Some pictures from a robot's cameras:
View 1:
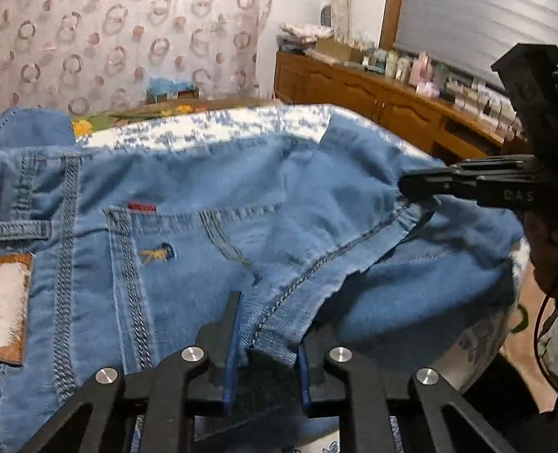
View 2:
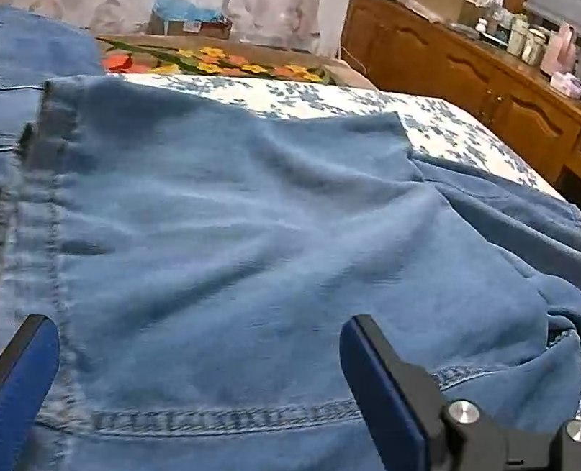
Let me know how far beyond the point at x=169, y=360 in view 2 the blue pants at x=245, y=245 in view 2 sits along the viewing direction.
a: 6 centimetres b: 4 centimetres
a
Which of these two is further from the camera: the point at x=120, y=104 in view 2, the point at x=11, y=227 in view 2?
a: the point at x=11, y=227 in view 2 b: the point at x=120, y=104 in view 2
b
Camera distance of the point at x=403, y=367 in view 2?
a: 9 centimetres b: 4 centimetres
a
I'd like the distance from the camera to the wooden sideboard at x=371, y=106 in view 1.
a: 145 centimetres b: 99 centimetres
a
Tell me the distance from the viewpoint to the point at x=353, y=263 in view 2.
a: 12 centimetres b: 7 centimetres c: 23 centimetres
c
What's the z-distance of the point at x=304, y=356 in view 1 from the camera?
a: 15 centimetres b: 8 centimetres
b
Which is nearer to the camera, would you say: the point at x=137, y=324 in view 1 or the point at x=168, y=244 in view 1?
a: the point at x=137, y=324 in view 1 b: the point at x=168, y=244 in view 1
a
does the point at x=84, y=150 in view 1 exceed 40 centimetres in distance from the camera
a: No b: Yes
a
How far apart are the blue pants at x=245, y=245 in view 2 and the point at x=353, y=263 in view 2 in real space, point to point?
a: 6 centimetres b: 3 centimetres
a
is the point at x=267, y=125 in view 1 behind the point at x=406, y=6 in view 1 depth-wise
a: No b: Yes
a
